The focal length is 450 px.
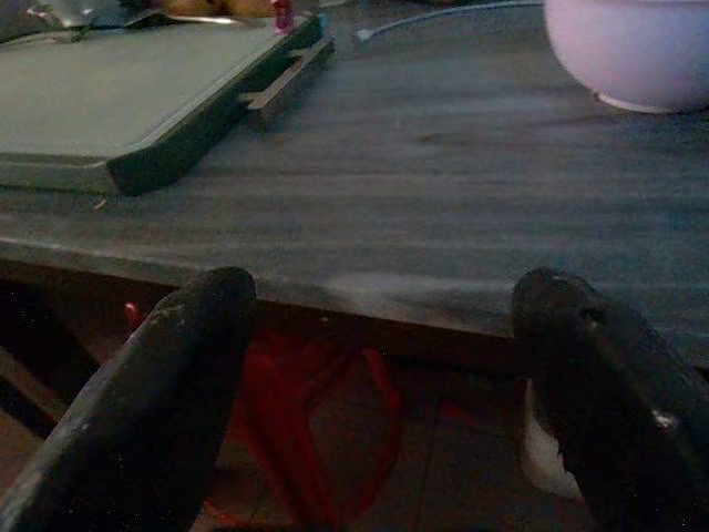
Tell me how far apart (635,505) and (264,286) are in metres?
0.136

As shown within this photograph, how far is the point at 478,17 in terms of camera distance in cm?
35.9

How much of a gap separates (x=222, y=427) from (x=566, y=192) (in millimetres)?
163

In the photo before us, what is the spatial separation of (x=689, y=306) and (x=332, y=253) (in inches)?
4.76

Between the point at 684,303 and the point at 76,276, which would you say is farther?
the point at 76,276

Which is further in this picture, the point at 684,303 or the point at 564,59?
the point at 564,59

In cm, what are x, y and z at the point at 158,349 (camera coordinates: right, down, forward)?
(-2.9, 1.2, 6.5)

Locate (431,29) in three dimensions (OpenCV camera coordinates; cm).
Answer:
(6.0, -18.9, 35.3)

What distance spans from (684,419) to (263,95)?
0.873 feet

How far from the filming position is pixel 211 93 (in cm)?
26.8

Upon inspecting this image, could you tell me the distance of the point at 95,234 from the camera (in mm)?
209

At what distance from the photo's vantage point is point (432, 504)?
777mm

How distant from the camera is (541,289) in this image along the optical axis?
0.304ft

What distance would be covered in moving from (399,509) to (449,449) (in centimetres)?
13.6

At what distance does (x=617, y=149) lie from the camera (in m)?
0.201

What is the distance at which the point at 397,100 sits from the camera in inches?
10.47

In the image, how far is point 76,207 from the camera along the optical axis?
227 mm

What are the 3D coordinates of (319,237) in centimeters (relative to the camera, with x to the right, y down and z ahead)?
(-1.5, -1.2, 18.5)

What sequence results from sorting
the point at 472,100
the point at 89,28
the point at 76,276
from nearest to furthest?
the point at 76,276 → the point at 472,100 → the point at 89,28

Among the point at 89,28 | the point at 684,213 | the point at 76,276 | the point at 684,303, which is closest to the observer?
the point at 684,303

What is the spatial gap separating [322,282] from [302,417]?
15.54 inches

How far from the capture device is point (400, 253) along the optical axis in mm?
172
